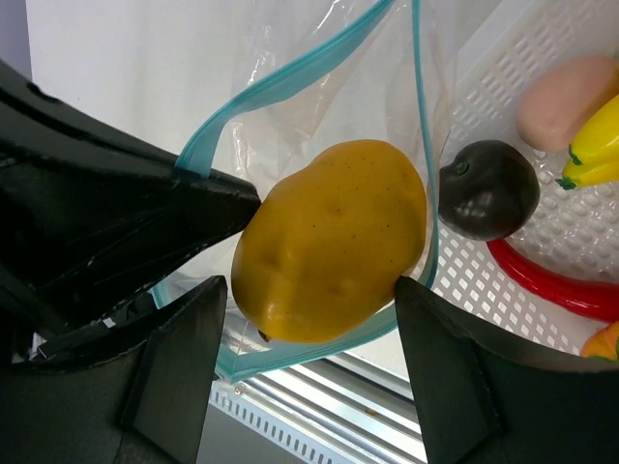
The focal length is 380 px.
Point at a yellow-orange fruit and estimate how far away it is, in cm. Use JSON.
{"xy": [329, 237], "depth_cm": 12.8}
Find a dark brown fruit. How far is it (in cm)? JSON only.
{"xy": [488, 188], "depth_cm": 22.6}
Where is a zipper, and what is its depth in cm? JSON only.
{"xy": [291, 81], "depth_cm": 13.2}
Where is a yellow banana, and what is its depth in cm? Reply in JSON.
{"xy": [595, 145], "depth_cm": 18.6}
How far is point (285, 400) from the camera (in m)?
0.439
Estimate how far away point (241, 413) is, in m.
0.480
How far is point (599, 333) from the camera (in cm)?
22.8
